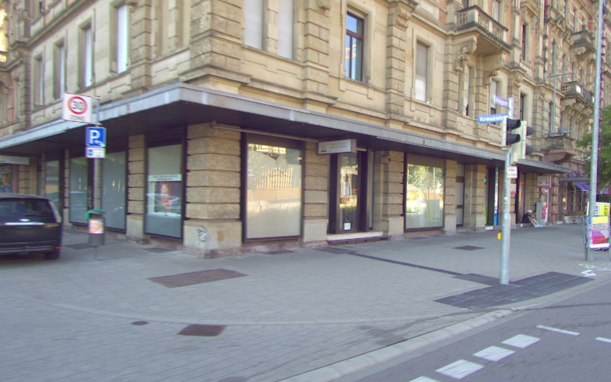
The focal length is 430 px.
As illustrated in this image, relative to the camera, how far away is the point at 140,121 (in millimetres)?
10387

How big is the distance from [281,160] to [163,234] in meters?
3.74

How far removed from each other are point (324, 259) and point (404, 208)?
22.2ft

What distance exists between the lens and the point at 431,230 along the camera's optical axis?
17.4 meters

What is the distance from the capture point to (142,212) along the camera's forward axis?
40.5 feet

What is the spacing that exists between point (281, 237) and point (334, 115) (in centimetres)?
360

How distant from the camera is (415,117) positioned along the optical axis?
1628cm

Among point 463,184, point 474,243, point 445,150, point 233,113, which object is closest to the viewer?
point 233,113

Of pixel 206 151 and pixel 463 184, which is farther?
pixel 463 184

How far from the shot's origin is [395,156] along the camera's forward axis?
15380 mm

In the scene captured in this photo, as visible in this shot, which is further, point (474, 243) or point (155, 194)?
point (474, 243)

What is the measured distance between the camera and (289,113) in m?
9.51

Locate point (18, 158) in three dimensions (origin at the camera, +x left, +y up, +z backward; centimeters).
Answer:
(1294, 142, -1915)

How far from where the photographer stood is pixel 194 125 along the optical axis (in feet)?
34.3

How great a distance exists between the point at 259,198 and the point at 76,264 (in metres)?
4.42

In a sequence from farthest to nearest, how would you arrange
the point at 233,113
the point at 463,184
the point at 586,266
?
1. the point at 463,184
2. the point at 586,266
3. the point at 233,113

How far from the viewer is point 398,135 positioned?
40.9 ft

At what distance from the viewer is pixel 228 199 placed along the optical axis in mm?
10398

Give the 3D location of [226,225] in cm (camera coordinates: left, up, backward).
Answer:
(193, -81, -1032)

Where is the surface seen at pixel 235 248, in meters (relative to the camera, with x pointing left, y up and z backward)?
(1.73, -1.36, -10.46)

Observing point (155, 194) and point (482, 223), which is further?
point (482, 223)

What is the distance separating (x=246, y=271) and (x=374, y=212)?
8127 millimetres

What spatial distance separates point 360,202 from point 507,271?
22.2 feet
